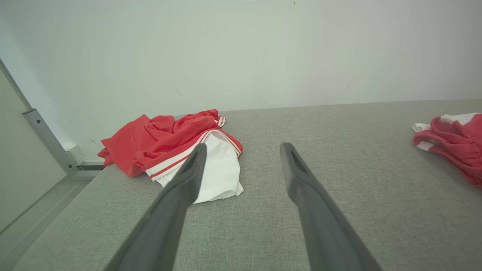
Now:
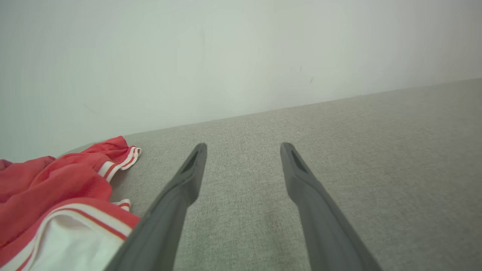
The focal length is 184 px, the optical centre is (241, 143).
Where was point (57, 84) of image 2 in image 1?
[159, 72]
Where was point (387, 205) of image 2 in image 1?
[372, 156]
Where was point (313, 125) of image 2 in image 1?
[340, 116]
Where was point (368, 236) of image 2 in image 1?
[355, 165]
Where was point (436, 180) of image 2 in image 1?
[408, 149]
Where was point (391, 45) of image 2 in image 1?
[423, 62]
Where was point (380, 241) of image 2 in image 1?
[361, 168]
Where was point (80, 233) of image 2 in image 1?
[220, 141]
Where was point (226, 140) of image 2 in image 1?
[279, 119]
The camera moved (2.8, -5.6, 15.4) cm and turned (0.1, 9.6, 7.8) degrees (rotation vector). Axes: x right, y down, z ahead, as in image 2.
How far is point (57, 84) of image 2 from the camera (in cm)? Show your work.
Match in image 1: (159, 72)
Lens distortion: too large to triangulate
Depth: about 42.2 cm
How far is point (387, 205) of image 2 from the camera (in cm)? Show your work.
Match in image 1: (372, 156)
Lens distortion: small
With the camera's turn undone = (372, 156) rotated by (-0.1, -9.6, -7.8) degrees = (331, 141)
Parallax in y = 141 - 205 = -64 px
Pixels from centre = 141 - 143 = -2 px
Depth = (focal length * move down - pixels from centre * move ahead) / parallax = (184 * (-5.6) - (-2) * 15.4) / (-64) = (-1030.4 - (-30.8)) / (-64) = -999.6 / (-64) = 15.6 cm
